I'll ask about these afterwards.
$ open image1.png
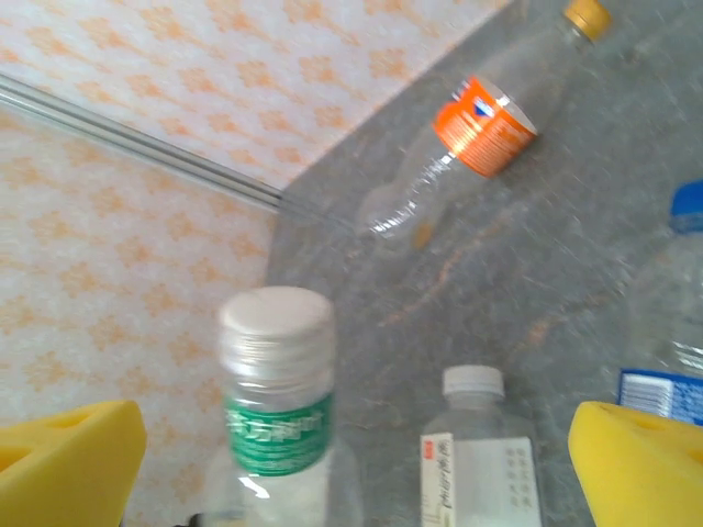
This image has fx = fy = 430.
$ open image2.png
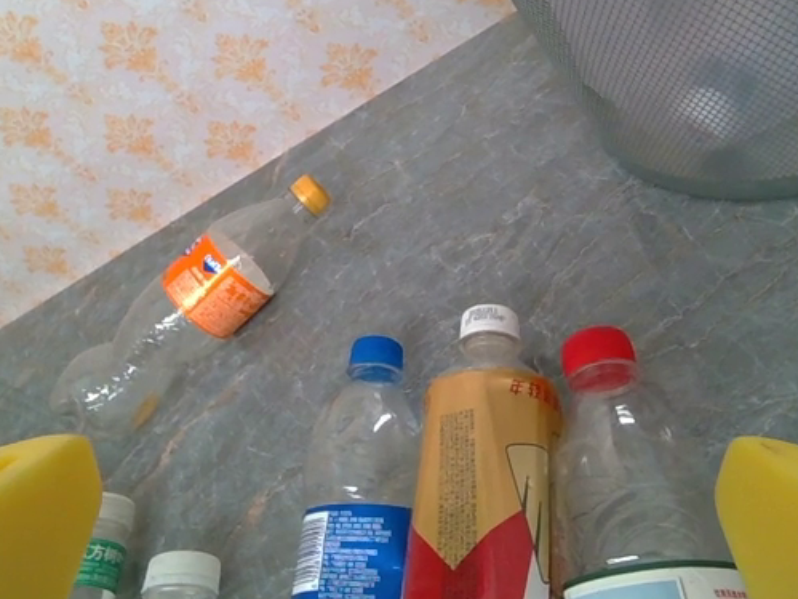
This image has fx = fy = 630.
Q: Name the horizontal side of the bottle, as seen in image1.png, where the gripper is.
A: left
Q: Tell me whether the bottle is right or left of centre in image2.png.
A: left
